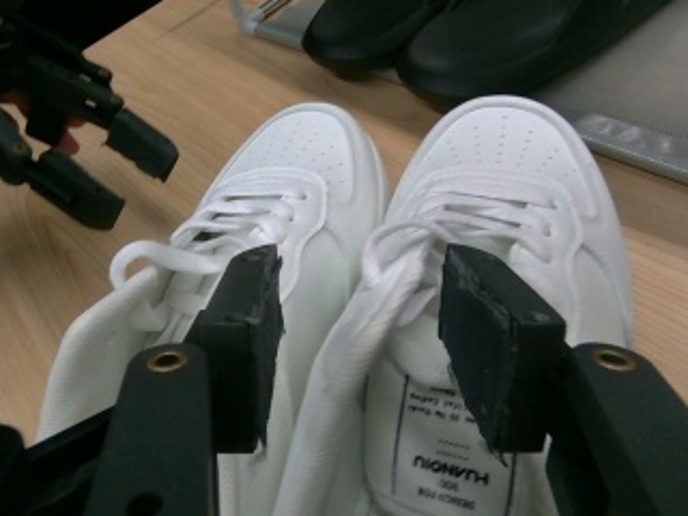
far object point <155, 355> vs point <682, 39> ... point <682, 39>
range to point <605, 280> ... 153 mm
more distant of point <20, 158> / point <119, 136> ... point <119, 136>
